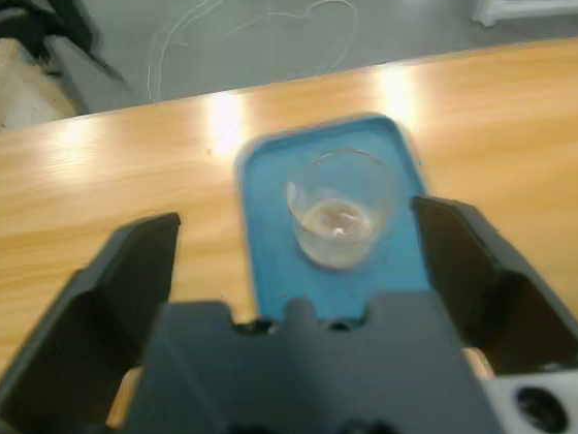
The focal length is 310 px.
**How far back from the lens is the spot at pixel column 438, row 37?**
59.2 inches

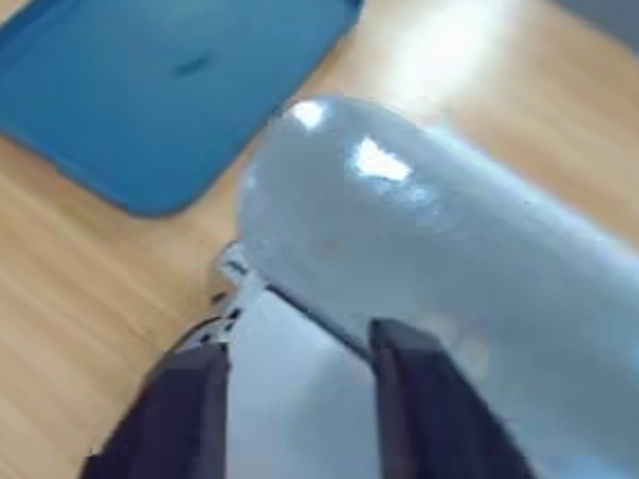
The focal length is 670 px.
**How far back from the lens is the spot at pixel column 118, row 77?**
17.7 inches

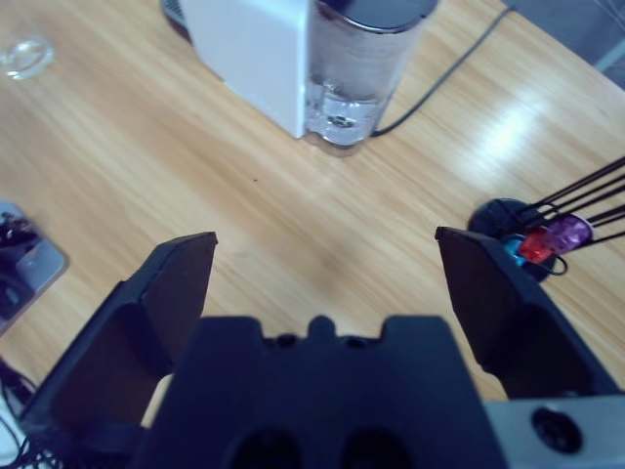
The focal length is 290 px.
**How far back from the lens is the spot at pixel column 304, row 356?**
2.1 inches

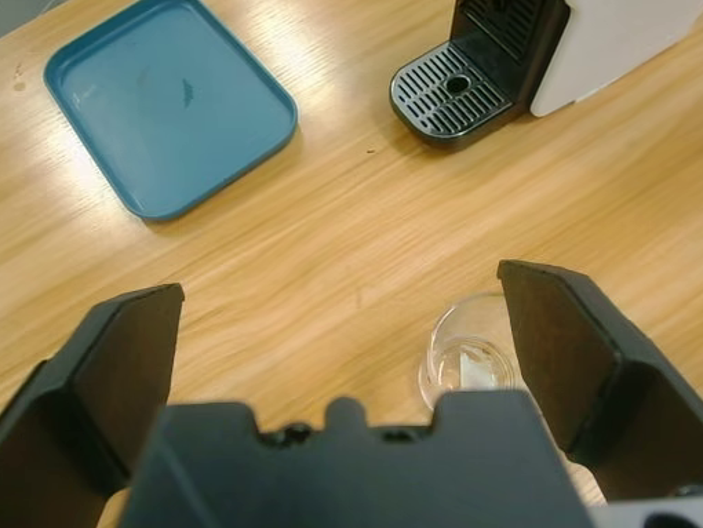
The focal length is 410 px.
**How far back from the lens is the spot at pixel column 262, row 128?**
14.9 inches

